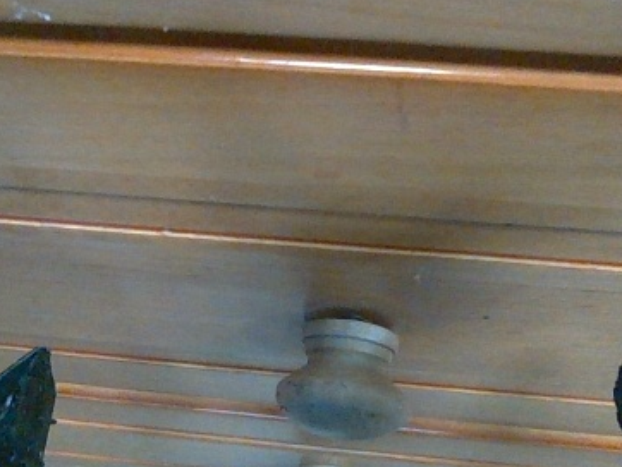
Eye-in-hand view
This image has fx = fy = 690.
[request] What's the distance to pixel <40, 194> from the camera position, in m? Tell me briefly.
[reply] About 0.089 metres from the camera.
[request] Distance of pixel <258, 316> from the lens, in m? Tell me briefly.
[reply] 0.119 metres from the camera.
[request] Please report the distance between the lens and pixel <208, 394>. In m, please. Answer in a sentence.
[reply] I'd estimate 0.175 metres.
[request] nearer the camera? pixel <310, 217> or pixel <36, 278>
Tell me briefly.
[reply] Should be pixel <310, 217>.
[request] Can you tell how far pixel <262, 50> is from the camera, in m? Answer in a sentence.
[reply] I'd estimate 0.065 metres.
